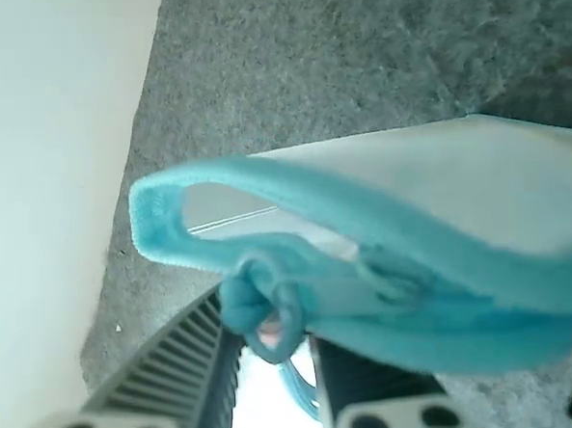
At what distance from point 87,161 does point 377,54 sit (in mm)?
331

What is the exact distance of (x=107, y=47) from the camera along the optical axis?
1.390 ft

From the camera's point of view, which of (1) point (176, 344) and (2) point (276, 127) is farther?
(2) point (276, 127)

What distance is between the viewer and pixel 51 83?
0.406m

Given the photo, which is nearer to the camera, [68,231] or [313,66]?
[313,66]

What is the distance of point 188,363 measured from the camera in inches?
3.72

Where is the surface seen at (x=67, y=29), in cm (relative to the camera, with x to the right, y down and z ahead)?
(-19.3, -16.3, 39.1)

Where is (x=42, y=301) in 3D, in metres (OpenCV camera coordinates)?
(-0.281, 0.101, 0.508)

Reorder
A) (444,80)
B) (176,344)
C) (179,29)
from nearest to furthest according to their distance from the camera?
(176,344) → (444,80) → (179,29)

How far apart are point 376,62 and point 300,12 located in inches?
2.56

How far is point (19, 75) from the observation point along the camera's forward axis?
1.250ft

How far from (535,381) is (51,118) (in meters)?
0.448

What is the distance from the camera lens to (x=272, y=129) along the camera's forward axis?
0.333 metres

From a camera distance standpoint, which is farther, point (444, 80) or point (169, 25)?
point (169, 25)

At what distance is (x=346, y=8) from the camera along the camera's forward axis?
280 millimetres

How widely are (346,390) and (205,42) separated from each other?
333 mm

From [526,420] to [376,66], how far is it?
24.0cm

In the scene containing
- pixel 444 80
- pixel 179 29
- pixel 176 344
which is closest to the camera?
pixel 176 344

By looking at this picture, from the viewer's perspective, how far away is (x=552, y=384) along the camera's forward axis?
0.253 metres

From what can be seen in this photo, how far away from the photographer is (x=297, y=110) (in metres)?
0.315

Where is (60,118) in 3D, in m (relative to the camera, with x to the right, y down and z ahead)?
(-0.217, -0.092, 0.425)

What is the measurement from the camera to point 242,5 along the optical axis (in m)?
0.327

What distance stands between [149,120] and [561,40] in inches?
13.31
